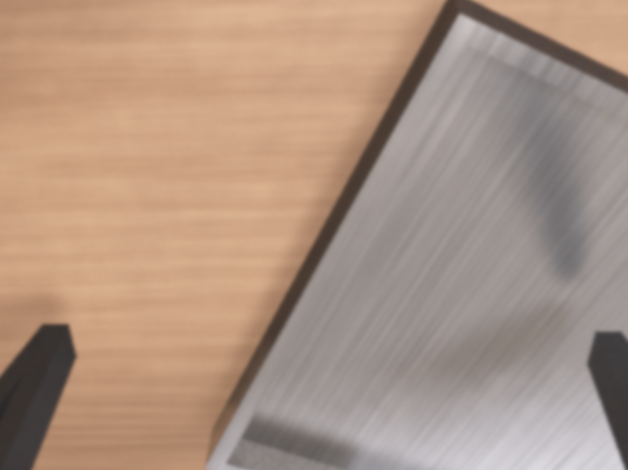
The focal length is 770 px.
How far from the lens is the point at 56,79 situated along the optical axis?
12.6 centimetres

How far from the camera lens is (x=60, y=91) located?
5.01 inches

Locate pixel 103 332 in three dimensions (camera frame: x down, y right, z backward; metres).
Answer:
(0.020, -0.042, -0.157)

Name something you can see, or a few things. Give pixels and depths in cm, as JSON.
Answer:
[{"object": "tray", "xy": [523, 284], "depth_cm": 14.3}]

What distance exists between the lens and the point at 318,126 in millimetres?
129

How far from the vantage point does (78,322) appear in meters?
0.156

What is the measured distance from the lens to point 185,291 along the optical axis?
0.493 ft

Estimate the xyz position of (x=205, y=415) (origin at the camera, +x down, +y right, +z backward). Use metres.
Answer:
(0.039, -0.024, -0.170)

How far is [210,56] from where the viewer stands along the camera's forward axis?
0.403 ft

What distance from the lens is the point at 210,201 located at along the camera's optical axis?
0.138 metres

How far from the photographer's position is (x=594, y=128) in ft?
0.407
